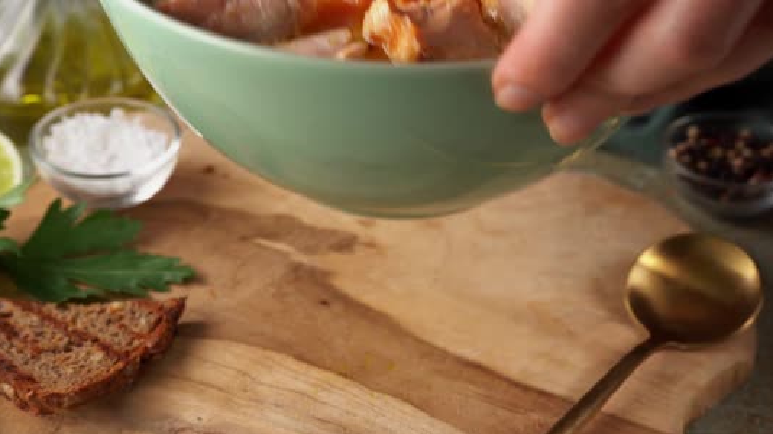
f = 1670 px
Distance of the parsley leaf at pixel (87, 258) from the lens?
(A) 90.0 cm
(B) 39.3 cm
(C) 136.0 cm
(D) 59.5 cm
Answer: (D) 59.5 cm
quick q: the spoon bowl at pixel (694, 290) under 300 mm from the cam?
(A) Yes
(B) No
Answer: (B) No
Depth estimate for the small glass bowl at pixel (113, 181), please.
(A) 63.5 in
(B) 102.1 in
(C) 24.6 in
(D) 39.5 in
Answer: (C) 24.6 in
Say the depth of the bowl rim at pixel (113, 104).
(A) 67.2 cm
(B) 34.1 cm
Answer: (A) 67.2 cm
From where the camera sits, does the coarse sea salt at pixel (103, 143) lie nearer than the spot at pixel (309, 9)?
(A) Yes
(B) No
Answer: (B) No
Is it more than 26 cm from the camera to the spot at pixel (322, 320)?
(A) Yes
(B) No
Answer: (A) Yes
